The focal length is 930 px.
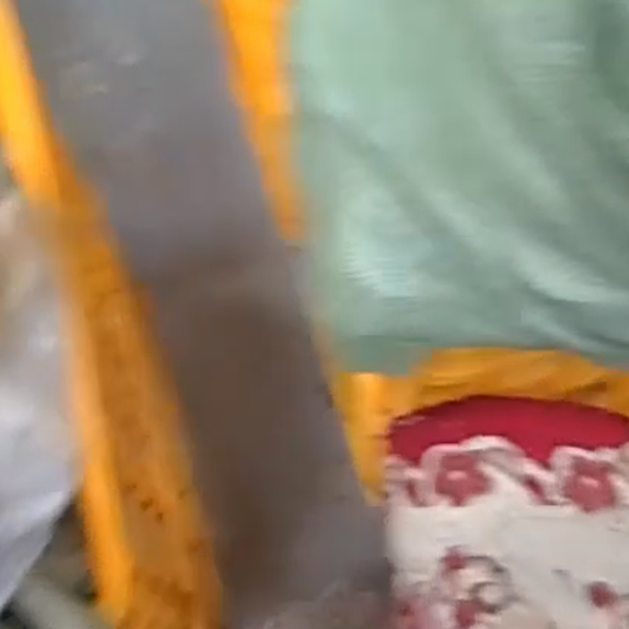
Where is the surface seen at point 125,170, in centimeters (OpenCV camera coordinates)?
(-34.3, -26.4, 174.5)

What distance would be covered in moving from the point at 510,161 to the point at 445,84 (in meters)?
0.064

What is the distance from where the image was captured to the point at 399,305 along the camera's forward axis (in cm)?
58.7

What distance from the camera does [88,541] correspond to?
0.677 meters

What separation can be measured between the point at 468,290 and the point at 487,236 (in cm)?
6.2

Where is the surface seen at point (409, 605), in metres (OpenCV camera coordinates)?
(0.077, 0.232, 0.740)

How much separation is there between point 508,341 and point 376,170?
5.41 inches

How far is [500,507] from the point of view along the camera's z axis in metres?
0.731

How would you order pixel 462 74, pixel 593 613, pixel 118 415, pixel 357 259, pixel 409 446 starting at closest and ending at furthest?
pixel 462 74
pixel 357 259
pixel 593 613
pixel 409 446
pixel 118 415

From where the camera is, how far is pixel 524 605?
70.8 centimetres

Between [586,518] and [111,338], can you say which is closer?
[586,518]

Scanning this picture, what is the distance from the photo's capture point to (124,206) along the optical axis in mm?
1765

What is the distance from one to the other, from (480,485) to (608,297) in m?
0.272

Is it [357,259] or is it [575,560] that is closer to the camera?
[357,259]

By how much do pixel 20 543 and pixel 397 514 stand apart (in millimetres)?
323

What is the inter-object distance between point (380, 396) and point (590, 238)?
56.8cm

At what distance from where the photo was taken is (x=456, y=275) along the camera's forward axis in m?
0.588

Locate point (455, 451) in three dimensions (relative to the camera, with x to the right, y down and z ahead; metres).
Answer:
(0.115, 0.111, 0.747)

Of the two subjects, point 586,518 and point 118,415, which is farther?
point 118,415

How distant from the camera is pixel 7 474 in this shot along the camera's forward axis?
0.537 m

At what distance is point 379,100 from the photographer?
57.2 cm

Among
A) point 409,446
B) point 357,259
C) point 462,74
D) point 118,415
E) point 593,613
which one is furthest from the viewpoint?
point 118,415

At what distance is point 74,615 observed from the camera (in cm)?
59.6
